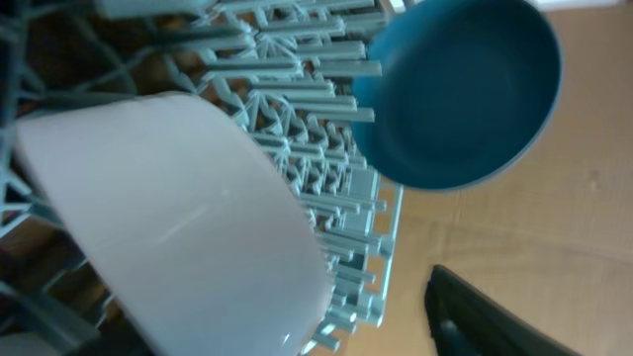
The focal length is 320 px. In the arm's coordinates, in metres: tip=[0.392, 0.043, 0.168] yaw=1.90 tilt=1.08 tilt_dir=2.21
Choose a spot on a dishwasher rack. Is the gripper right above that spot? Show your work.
Dishwasher rack: pixel (336, 188)
Going straight down, the gripper lands at: (53, 216)
Gap right in the picture ≈ 0.356 m
Gap up in the picture ≈ -0.043 m (measured in the arm's xy plane; from this camera angle, the point appears above the landing spot)
Picture right, in the arm's axes = (cos(yaw), sin(yaw)) = (cos(1.90), sin(1.90)) = (-0.323, 0.946)
Picture up, in the arm's axes = (-sin(yaw), cos(yaw)) = (-0.946, -0.323)
Move = gap right × picture right + gap up × picture up = 0.356 × (-0.323, 0.946) + (-0.043) × (-0.946, -0.323) = (-0.074, 0.351) m
Goal = tip + move = (0.392, 0.043) + (-0.074, 0.351) = (0.318, 0.394) m
Length of the move = √((-0.074)² + 0.351²) = 0.359 m
Lined up (within 0.02 m)? 0.359 ≥ 0.02, so no
